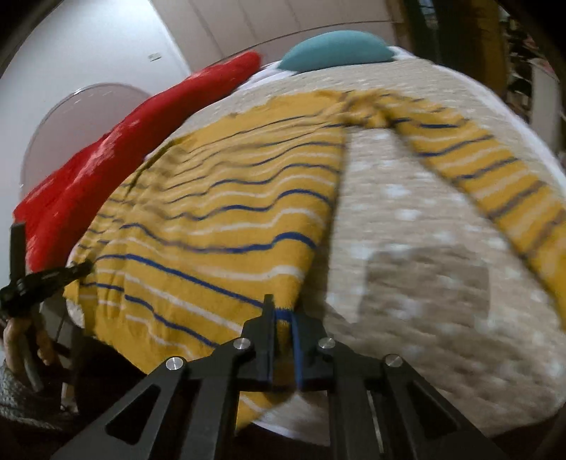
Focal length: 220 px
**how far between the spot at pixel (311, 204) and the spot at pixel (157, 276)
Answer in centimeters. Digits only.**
15.2

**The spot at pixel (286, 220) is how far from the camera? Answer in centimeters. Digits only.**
15.9

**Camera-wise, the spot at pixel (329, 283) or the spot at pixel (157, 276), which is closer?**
spot at pixel (329, 283)

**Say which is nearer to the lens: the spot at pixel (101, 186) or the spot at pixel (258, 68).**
spot at pixel (101, 186)

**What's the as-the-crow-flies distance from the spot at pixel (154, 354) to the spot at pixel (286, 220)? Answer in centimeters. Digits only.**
15.7

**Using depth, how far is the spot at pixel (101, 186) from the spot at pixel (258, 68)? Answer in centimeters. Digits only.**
114.7

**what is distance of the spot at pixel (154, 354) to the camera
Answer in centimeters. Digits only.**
13.9

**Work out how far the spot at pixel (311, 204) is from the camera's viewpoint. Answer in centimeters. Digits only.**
16.3

